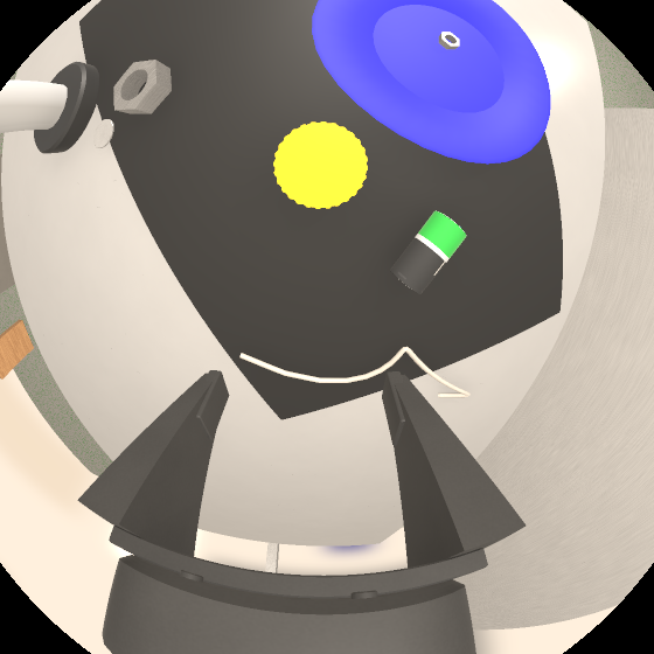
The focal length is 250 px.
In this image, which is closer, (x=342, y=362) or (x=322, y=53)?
(x=322, y=53)

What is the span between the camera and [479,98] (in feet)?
0.314

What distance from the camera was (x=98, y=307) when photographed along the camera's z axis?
0.583 feet

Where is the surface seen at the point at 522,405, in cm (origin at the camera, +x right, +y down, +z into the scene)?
(47.0, 19.0, 45.3)

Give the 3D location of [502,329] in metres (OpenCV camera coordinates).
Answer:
(0.163, 0.003, 0.193)

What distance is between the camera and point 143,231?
0.147m

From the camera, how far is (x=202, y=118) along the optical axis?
0.109 m

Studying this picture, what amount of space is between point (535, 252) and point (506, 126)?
0.107 m

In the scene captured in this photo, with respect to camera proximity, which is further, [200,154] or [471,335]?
[471,335]

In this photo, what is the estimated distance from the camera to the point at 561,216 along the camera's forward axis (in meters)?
0.138

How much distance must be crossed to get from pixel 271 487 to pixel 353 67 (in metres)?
0.495

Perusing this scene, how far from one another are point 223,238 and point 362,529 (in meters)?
0.709

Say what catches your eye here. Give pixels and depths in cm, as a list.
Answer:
- cap (320, 165): 11.0 cm
- battery (429, 252): 13.6 cm

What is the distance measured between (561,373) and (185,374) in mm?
639

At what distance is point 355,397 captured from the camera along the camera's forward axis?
22.9 centimetres

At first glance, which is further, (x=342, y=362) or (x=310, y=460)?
(x=310, y=460)

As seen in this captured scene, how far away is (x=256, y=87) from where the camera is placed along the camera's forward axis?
0.101 metres

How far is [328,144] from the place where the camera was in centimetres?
10.4
